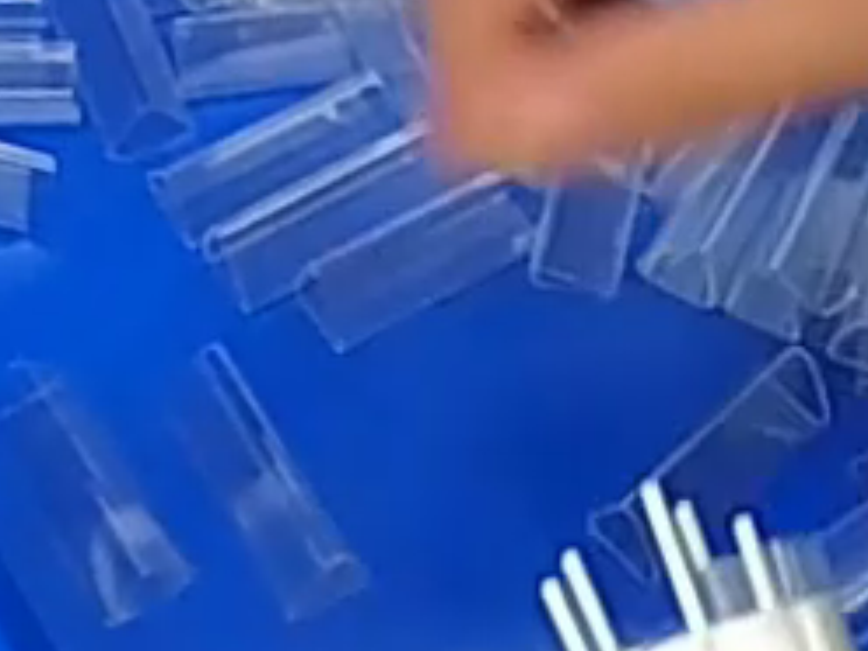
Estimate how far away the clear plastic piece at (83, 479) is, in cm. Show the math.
Opposite edges: (12, 369), (157, 606)
Real size: about 5.6 cm
Apparent size = sqrt((157 - 12)^2 + (606 - 369)^2) = 278 px
Focal length: about 1950 px
Depth = focal length * real size / apparent size = 1950 * 5.6 / 278 = 39.3 cm
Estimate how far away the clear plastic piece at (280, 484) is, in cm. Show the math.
Opposite edges: (191, 362), (337, 604)
Real size: about 5.6 cm
Apparent size = sqrt((337 - 191)^2 + (604 - 362)^2) = 283 px
Depth = focal length * real size / apparent size = 1950 * 5.6 / 283 = 38.6 cm
